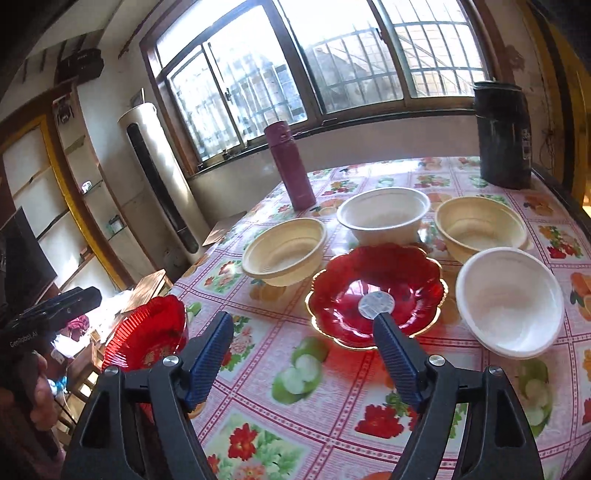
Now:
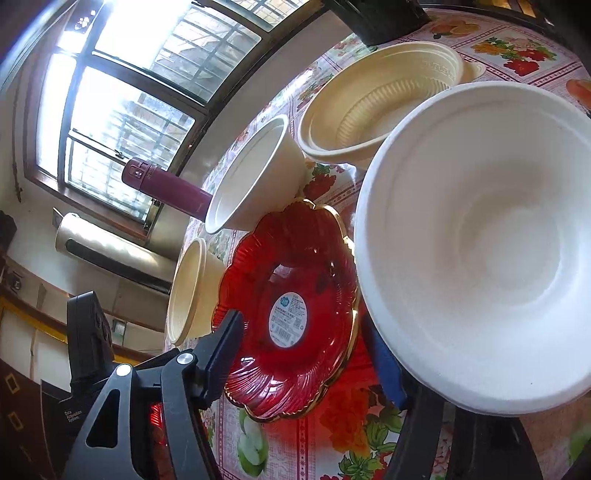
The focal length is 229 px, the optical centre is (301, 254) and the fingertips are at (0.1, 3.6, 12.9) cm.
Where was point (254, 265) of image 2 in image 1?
[362, 263]
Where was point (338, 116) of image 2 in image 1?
[453, 219]
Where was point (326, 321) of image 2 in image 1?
[406, 315]
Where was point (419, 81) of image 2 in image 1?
[500, 230]
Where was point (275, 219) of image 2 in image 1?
[393, 248]
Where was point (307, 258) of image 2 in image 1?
[402, 278]
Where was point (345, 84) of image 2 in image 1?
[469, 204]
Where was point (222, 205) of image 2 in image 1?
[349, 213]
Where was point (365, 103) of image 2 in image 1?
[469, 221]
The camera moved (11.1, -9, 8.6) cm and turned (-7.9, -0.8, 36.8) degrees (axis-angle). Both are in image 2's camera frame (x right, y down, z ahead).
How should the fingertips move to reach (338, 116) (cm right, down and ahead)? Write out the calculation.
Same point in image 1: (453, 219)
Lens distortion: too large to triangulate
Depth by eye ~ 18.4 cm
Right of the camera ~ 3.5 cm
Down from the camera ~ -12.9 cm
Offset = (right, down, depth) - fingertips = (3.5, -12.9, 18.4) - (0.1, 3.6, 12.9) = (3.4, -16.5, 5.5) cm
Between the fingers? no
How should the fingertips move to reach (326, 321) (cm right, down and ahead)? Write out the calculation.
Same point in image 1: (406, 315)
Lens distortion: large, but it mostly cancels out here
Corrected for the turn = (406, 315) rotated by (7.9, 0.8, -36.8) degrees = (415, 209)
Parallax in y = 209 - 321 = -112 px
Pixels from centre = 209 - 254 = -45 px
Depth = (focal length * move down - pixels from centre * move ahead) / parallax = (229 * (-9) - (-45) * 8.6) / (-112) = (-2061 - (-387)) / (-112) = -1674 / (-112) = 14.9 cm
Right of the camera ~ 1.7 cm
Down from the camera ~ 4.6 cm
Offset = (right, down, depth) - fingertips = (1.7, 4.6, 14.9) - (0.1, 3.6, 12.9) = (1.6, 1.0, 2.0) cm
Between the fingers? no
